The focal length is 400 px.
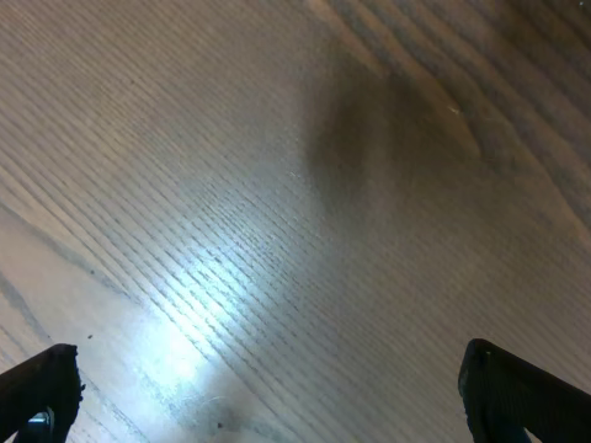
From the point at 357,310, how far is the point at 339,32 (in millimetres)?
143

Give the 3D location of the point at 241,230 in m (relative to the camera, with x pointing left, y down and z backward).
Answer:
(0.030, 0.005, -0.218)

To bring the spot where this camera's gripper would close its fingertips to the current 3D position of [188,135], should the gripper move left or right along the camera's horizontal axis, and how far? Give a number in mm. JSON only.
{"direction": "left", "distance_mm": 49}

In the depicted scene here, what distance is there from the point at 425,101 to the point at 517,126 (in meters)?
0.044

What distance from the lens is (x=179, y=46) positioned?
20.5cm

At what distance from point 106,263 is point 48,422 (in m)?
0.161

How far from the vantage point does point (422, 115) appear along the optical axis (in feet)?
0.661

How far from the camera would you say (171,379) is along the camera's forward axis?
235mm

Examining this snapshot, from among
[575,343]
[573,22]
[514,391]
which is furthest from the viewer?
[575,343]

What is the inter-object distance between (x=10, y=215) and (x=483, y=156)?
267 mm

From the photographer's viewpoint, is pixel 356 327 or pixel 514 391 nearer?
pixel 514 391

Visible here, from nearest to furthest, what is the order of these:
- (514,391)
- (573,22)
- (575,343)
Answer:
(514,391), (573,22), (575,343)

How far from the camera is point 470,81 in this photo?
19.7cm

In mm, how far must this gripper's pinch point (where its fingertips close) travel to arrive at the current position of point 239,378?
150

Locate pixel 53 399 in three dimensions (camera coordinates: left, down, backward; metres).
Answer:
(0.052, 0.038, -0.080)

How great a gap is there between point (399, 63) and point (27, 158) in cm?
21.3

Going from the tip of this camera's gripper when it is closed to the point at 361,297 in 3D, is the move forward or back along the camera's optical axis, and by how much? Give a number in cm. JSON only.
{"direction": "forward", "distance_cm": 12.3}

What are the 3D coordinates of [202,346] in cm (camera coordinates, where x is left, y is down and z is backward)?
(5.5, 7.3, -23.0)

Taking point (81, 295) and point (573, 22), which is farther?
point (81, 295)

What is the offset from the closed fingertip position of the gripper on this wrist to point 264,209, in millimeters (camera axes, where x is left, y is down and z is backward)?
(8, -40, -121)

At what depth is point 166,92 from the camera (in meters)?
0.209

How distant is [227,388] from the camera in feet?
0.763

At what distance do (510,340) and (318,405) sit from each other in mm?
108

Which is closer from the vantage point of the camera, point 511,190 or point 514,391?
point 514,391

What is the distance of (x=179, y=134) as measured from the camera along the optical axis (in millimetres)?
212

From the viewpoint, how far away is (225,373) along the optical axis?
23.1 centimetres

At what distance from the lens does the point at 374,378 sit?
224 mm
